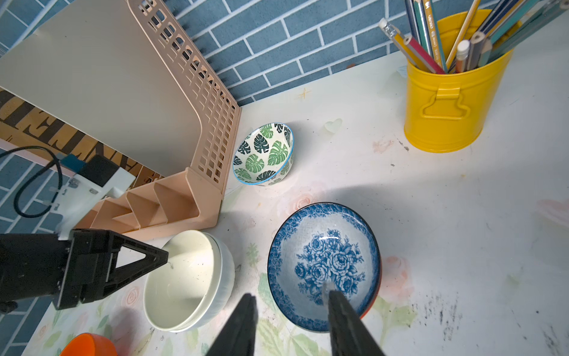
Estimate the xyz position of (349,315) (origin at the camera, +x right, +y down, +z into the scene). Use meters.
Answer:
(0.024, 0.048, 0.074)

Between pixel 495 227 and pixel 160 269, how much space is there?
42.0 centimetres

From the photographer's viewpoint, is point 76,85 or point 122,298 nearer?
point 76,85

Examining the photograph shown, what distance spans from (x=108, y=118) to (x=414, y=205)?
0.47 m

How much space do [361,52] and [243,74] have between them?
0.915ft

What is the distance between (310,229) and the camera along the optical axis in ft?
0.84

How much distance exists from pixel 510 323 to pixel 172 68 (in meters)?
0.55

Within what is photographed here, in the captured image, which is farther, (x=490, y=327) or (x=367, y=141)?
(x=367, y=141)

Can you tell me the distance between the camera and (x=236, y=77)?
1.731ft

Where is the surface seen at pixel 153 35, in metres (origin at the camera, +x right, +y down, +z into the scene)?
(-0.227, -0.230, 0.361)

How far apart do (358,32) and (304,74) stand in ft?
0.45

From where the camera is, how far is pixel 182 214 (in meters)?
0.41

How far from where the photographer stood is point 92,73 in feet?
1.03

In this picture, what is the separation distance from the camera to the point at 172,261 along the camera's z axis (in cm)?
30.1

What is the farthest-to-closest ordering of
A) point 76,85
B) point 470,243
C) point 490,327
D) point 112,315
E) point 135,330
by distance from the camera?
1. point 112,315
2. point 135,330
3. point 76,85
4. point 470,243
5. point 490,327

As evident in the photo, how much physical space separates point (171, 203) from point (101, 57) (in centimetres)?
24.3

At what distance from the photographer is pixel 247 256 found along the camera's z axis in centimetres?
32.8

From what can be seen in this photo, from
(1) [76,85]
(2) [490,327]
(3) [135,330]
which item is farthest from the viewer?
(3) [135,330]

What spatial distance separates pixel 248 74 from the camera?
0.52 metres

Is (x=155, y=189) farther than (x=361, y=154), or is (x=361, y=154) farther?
(x=155, y=189)

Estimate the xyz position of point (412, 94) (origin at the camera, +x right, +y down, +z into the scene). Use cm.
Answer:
(15.5, -9.3, 24.6)

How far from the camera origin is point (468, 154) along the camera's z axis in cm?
26.3

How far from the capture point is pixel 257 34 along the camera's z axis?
0.44 metres
